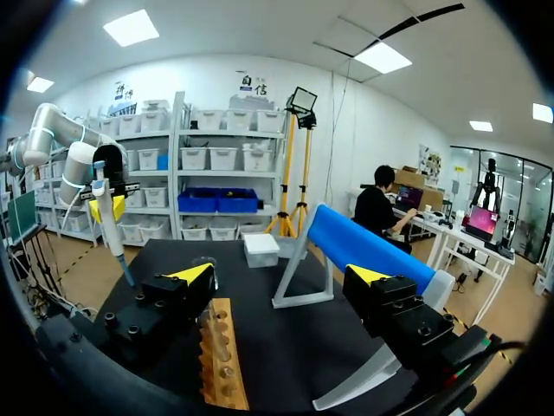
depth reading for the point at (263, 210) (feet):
6.6
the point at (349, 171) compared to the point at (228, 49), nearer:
point at (228, 49)
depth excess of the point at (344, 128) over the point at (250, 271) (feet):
6.6
